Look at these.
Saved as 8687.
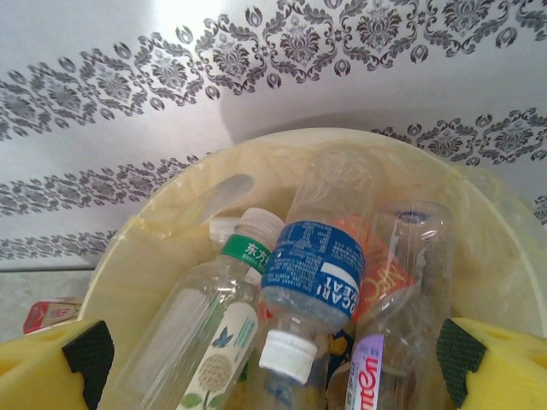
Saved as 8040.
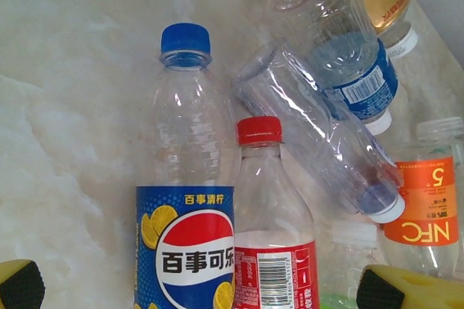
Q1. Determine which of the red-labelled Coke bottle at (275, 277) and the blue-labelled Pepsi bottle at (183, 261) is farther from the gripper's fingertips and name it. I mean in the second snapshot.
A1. red-labelled Coke bottle

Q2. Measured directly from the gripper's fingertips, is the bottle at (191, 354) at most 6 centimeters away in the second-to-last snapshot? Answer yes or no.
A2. no

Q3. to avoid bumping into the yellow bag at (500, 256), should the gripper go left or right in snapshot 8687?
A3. left

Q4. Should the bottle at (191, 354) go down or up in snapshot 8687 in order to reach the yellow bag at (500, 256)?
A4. up

